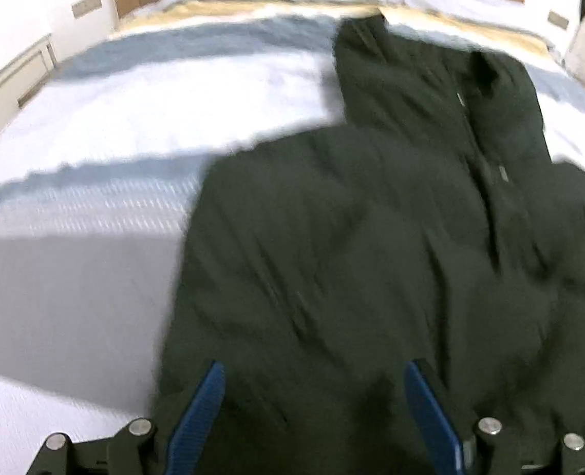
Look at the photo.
the point at [394, 474] range from camera (centimetres)	10.0
the striped bed at [61, 181] camera range (centimetres)	30.2
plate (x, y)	not in this picture
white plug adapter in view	no
direct distance the point at [452, 236]–the dark padded jacket at [371, 252] (centimetres)	6.7
distance between the point at [110, 402] and the point at [551, 343] (centimetres)	28.3
